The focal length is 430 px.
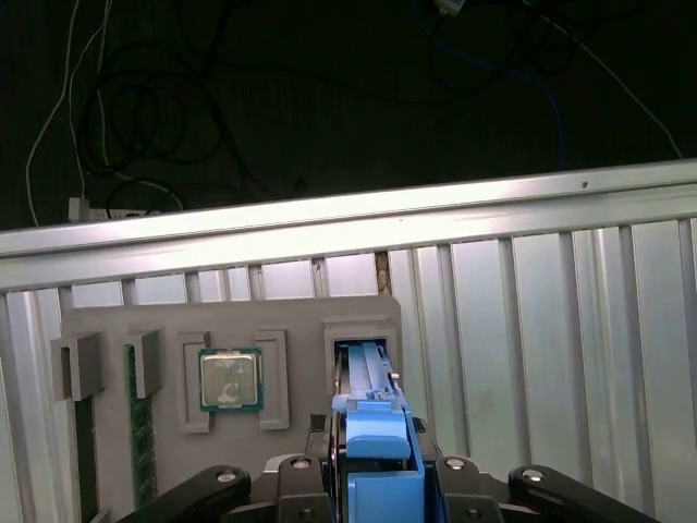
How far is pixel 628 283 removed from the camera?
0.910 ft

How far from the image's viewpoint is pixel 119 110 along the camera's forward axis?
107.1cm

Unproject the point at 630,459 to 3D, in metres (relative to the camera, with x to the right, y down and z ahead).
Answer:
(0.185, 0.126, 0.279)

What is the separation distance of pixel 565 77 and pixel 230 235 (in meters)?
1.177

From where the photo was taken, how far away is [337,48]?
1.088 metres

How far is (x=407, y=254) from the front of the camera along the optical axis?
0.272 meters

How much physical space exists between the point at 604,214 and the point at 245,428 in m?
0.264

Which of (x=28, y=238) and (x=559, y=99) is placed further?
(x=559, y=99)

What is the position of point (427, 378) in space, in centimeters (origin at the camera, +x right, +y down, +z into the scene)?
(5.0, 7.1, 27.4)

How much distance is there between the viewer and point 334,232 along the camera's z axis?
0.887ft

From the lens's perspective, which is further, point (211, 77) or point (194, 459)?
point (211, 77)

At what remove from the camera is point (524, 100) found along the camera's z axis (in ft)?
3.683

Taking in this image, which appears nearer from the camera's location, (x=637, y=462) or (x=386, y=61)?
(x=637, y=462)

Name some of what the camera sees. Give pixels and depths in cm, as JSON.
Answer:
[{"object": "processor chip", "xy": [230, 378], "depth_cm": 24.9}, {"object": "disk", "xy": [376, 433], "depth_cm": 12.0}, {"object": "grey holder block", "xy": [293, 326], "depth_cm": 26.1}]

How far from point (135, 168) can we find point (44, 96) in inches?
11.48

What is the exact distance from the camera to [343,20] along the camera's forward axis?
108.7 cm

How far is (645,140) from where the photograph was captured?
3.756 feet

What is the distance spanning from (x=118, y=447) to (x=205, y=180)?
35.91 inches
